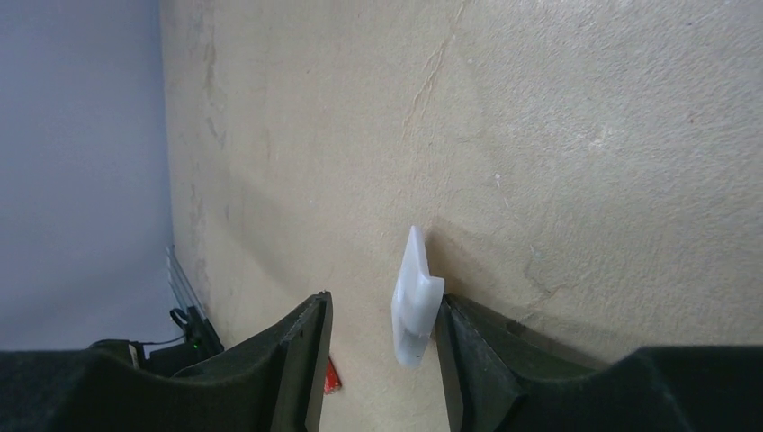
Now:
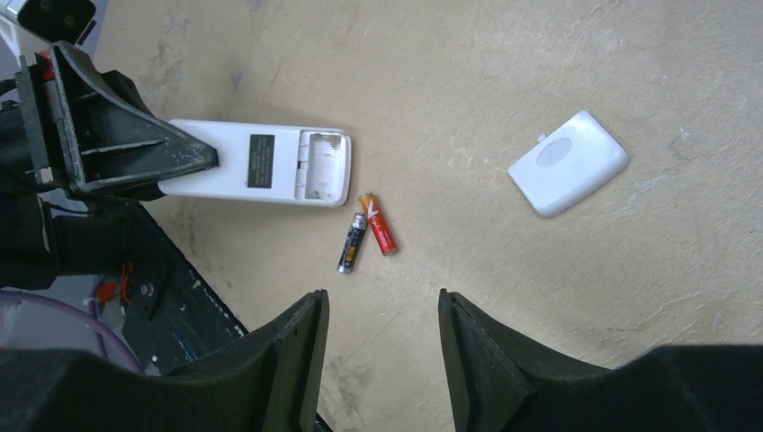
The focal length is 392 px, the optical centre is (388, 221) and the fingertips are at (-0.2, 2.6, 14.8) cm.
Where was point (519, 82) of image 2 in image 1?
[379, 197]
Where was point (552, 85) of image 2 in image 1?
[404, 197]
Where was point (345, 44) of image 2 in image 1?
[269, 172]
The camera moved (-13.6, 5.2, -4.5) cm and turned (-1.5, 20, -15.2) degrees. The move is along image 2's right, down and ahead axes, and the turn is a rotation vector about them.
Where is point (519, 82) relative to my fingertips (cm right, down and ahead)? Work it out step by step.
Match in image 1: (379, 197)
Lens distortion: small
Without the rotation = (379, 197) rotated by (1.5, -20, 15.2) degrees = (245, 164)
Shift in x = 245 - 519 = -274 px
Pixels from centre = 245 - 388 = -143 px
Depth = (focal length · move right - pixels from centre · move ahead) / shift = (392 · (-13.6) - (-143) · (-4.5)) / (-274) = (-5331.2 - 643.5) / (-274) = -5974.7 / (-274) = 21.8 cm
Right of the camera = (x - centre x) · depth / focal length = (519 - 388) · 21.8 / 392 = 7.3 cm
Down from the camera = (y - centre y) · depth / focal length = (82 - 221) · 21.8 / 392 = -7.7 cm
From the fingertips = (right, down, depth) - fingertips = (7.3, -7.7, 21.8) - (-0.2, 2.6, 14.8) = (7.5, -10.3, 7.0) cm
Between the fingers? no
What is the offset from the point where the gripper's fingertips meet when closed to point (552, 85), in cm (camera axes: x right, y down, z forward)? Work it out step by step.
Match in image 1: (404, 197)
Lens distortion: small
Without the rotation = (404, 197) rotated by (1.5, -20, 15.2) degrees = (272, 172)
Shift in x = 272 - 552 = -280 px
Pixels from centre = 272 - 388 = -116 px
Depth = (focal length · move right - pixels from centre · move ahead) / shift = (392 · (-13.6) - (-116) · (-4.5)) / (-280) = (-5331.2 - 522) / (-280) = -5853.2 / (-280) = 20.9 cm
Right of the camera = (x - centre x) · depth / focal length = (552 - 388) · 20.9 / 392 = 8.7 cm
Down from the camera = (y - centre y) · depth / focal length = (85 - 221) · 20.9 / 392 = -7.3 cm
From the fingertips = (right, down, depth) - fingertips = (8.7, -7.3, 20.9) - (-0.2, 2.6, 14.8) = (8.9, -9.9, 6.1) cm
Between the fingers? no
